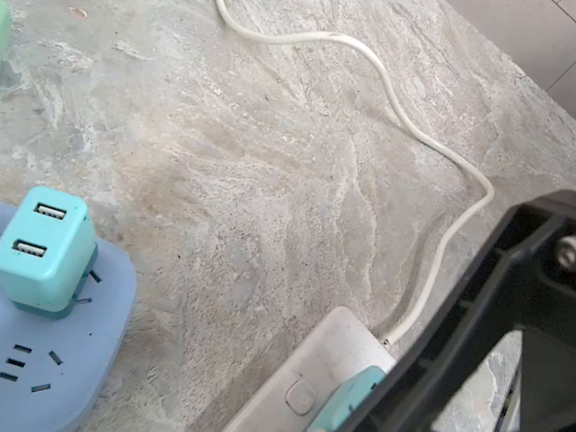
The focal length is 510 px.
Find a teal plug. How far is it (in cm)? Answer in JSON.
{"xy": [43, 256], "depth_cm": 21.4}
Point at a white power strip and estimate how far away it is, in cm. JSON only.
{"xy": [340, 347], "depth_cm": 30.2}
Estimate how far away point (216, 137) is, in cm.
36.7
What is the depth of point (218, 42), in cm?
40.5
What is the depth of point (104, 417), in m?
0.265
